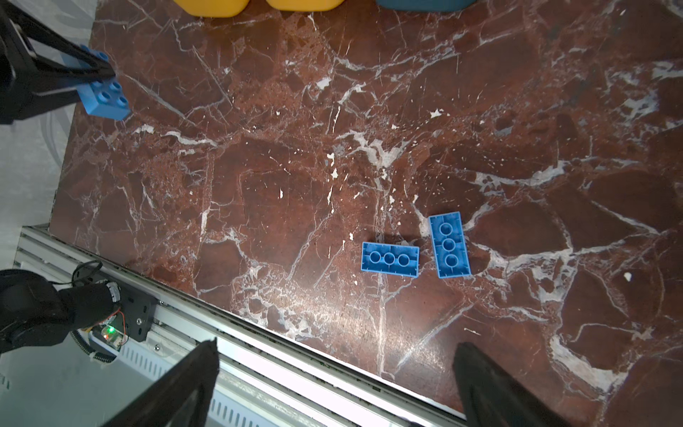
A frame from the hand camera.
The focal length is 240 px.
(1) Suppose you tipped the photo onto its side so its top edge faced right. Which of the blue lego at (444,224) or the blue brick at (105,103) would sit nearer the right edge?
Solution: The blue brick
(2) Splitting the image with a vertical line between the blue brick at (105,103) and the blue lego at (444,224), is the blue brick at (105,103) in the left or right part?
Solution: Left
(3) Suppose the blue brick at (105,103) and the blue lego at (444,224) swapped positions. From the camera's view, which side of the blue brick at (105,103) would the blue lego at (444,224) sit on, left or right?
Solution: Left
